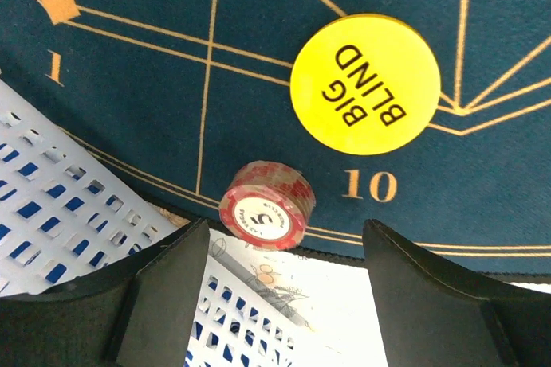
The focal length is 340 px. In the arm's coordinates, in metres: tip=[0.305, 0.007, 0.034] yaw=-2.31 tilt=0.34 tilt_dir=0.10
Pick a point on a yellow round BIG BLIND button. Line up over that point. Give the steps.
Yellow round BIG BLIND button: pixel (364, 72)
Where the gripper would land: (288, 220)
Gap right in the picture ≈ 0.024 m
Gap up in the picture ≈ 0.065 m
Picture right, in the arm's axes = (cos(yaw), sin(yaw)) = (cos(-2.31), sin(-2.31)) = (-0.674, -0.739)
Picture up, in the arm's axes = (-sin(yaw), cos(yaw)) = (0.739, -0.674)
Move = gap right × picture right + gap up × picture up = 0.024 × (-0.674, -0.739) + 0.065 × (0.739, -0.674) = (0.032, -0.062) m
Target = tip + move = (0.305, 0.007) + (0.032, -0.062) = (0.337, -0.055) m
Distance to move = √(0.032² + (-0.062)²) = 0.070 m
Already lined up (within 0.02 m)? 0.070 ≥ 0.02, so no
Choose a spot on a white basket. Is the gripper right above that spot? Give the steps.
White basket: pixel (50, 219)
Where the gripper would land: (288, 220)
Gap right in the picture ≈ -0.105 m
Gap up in the picture ≈ -0.002 m
Picture right, in the arm's axes = (cos(yaw), sin(yaw)) = (cos(-2.31), sin(-2.31)) = (-0.674, -0.739)
Picture up, in the arm's axes = (-sin(yaw), cos(yaw)) = (0.739, -0.674)
Move = gap right × picture right + gap up × picture up = -0.105 × (-0.674, -0.739) + (-0.002) × (0.739, -0.674) = (0.069, 0.079) m
Target = tip + move = (0.305, 0.007) + (0.069, 0.079) = (0.374, 0.086) m
Distance to move = √(0.069² + 0.079²) = 0.105 m
Lined up (within 0.02 m)? 0.105 ≥ 0.02, so no
